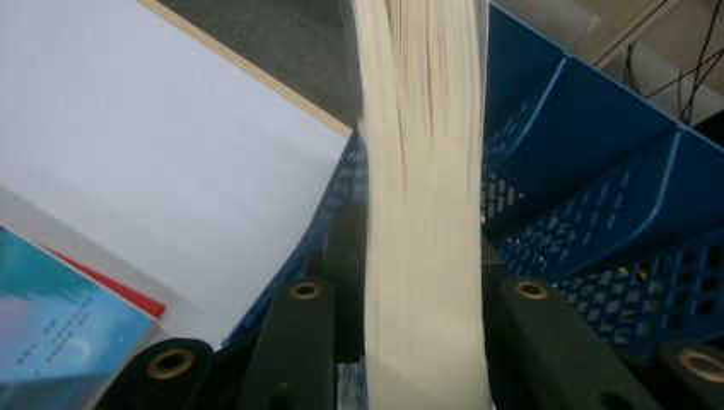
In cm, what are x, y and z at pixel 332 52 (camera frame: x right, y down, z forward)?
(-10.3, -56.0, 134.0)

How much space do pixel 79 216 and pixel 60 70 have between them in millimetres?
190

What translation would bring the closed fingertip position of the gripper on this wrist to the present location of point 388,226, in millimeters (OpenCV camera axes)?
(-3, -4, -37)

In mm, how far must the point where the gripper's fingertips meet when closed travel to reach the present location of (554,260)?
199

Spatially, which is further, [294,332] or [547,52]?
[547,52]

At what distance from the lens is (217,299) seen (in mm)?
392

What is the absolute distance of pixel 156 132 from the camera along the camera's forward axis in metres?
0.440

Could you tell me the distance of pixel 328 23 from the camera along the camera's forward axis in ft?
4.530

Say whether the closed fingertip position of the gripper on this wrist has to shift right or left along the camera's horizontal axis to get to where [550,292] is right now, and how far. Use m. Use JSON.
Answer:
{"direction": "right", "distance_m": 0.029}

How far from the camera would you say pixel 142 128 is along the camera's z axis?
1.437 ft

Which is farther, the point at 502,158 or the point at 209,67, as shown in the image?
the point at 209,67

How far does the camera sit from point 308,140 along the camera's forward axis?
18.65 inches

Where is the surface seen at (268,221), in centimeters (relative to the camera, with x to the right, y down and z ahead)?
(-10.6, 1.7, 43.1)

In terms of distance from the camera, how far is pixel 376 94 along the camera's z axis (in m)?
0.077

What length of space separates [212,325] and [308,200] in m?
0.171

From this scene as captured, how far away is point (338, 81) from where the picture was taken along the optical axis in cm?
130.6

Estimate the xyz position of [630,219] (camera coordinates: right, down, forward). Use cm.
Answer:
(15.5, 0.7, 21.0)

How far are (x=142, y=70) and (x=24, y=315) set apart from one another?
0.302 metres

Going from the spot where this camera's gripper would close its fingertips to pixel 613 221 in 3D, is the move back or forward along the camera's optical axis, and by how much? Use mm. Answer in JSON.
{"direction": "forward", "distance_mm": 114}

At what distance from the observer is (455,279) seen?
0.242 ft

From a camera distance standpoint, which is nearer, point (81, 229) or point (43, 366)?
point (43, 366)

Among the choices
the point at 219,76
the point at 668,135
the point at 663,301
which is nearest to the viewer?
the point at 668,135

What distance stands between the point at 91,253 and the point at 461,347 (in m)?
0.434

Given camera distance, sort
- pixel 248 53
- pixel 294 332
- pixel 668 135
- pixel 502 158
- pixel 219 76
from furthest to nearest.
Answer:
1. pixel 248 53
2. pixel 219 76
3. pixel 668 135
4. pixel 502 158
5. pixel 294 332

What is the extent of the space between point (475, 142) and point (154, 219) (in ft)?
1.359

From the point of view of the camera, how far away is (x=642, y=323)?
26.8cm
